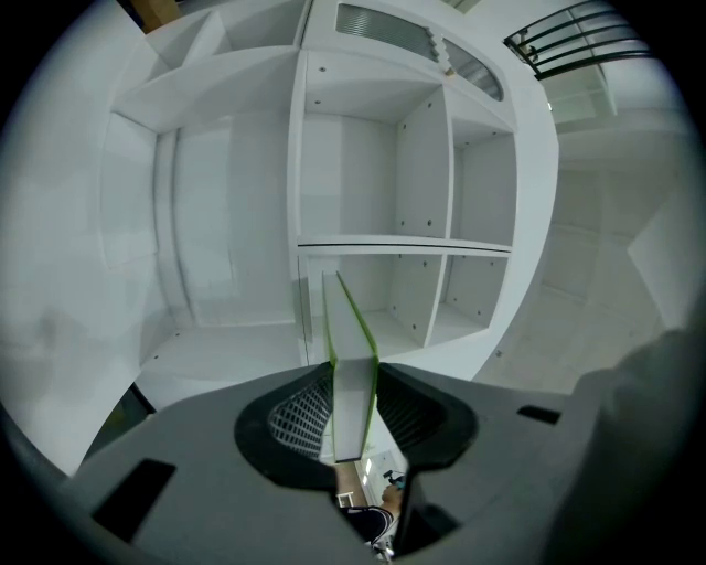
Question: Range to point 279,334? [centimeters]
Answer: 49.3 cm

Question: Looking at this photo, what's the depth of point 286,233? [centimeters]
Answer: 48.1 cm

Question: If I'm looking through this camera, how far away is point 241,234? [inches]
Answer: 17.6 in

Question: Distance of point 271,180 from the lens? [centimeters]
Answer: 42.0 cm

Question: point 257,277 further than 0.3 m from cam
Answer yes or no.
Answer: yes

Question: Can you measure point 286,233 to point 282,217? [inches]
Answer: 1.9 in

